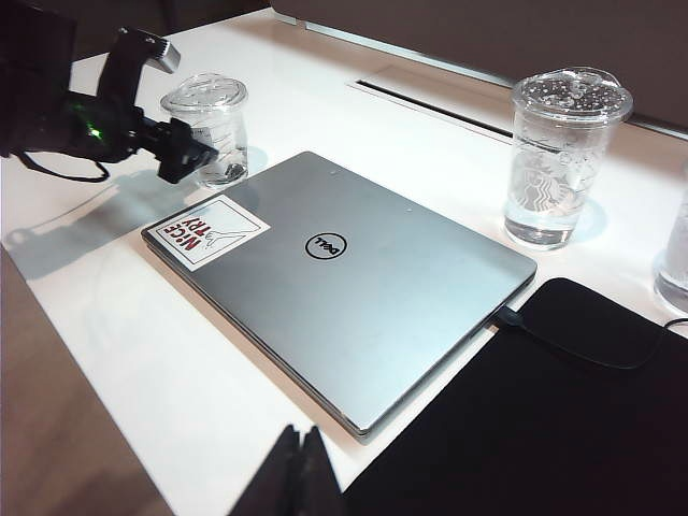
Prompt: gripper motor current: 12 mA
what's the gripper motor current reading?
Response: The gripper motor current is 12 mA.

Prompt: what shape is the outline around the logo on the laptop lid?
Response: The outline around the logo is a circle.

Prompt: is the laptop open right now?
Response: No, the laptop is closed.

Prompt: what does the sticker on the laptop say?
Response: The sticker says "NICE TRY" in red letters.

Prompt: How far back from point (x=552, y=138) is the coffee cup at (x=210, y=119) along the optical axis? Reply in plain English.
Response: The gap is 5.0 inches.

